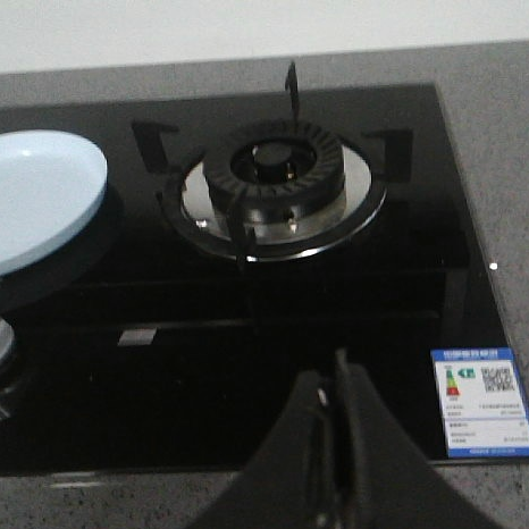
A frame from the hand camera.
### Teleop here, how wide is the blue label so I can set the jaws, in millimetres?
46 millimeters.

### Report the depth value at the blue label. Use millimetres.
307 millimeters.

